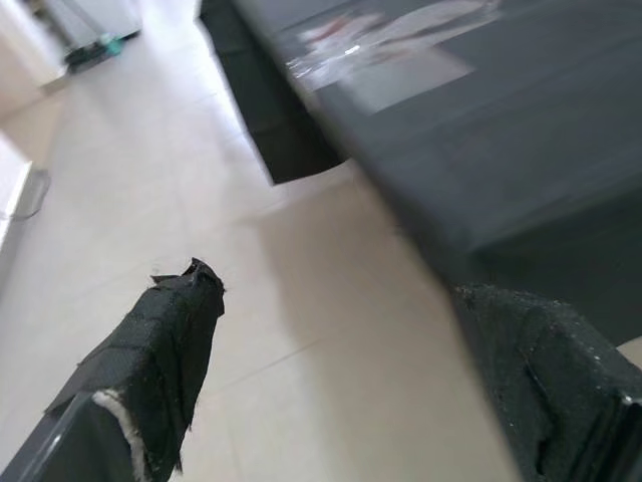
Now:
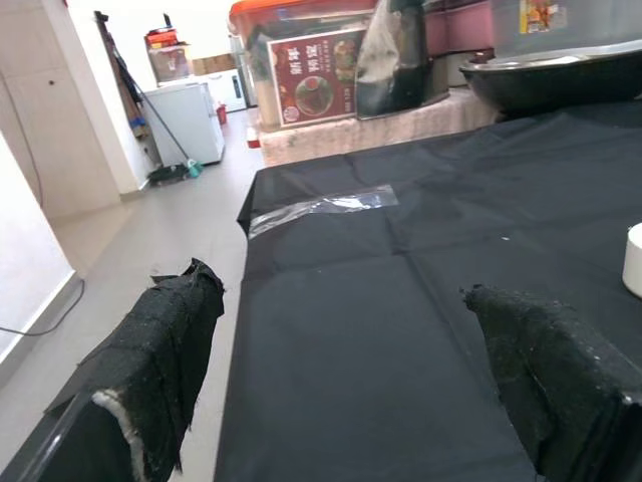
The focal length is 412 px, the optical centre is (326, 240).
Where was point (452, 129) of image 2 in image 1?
out of view
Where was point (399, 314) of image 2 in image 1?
out of view
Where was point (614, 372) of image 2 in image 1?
on the gripper
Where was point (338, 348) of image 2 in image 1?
out of view
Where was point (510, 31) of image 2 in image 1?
out of view
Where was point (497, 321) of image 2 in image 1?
on the gripper
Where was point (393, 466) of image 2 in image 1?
out of view
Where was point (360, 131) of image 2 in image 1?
out of view
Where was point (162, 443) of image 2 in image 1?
on the gripper
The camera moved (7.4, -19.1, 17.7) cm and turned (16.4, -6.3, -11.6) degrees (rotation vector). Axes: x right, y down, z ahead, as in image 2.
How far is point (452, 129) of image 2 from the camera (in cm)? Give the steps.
Same point in image 1: out of view, so can't triangulate
Depth ≈ 98.7 cm
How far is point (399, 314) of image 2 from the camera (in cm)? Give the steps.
Same point in image 1: out of view, so can't triangulate
Depth ≈ 27.7 cm
